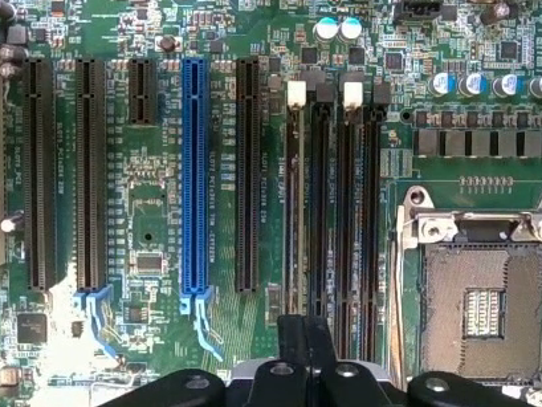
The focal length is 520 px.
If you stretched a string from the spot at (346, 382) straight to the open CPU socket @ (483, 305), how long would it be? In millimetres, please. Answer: 125mm
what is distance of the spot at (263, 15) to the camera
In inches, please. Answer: 7.9in
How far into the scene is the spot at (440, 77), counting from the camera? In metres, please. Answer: 0.197m
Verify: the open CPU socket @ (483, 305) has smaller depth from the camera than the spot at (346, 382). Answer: no
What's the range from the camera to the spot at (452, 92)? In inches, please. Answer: 8.1in
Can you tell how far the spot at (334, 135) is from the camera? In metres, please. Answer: 0.203m
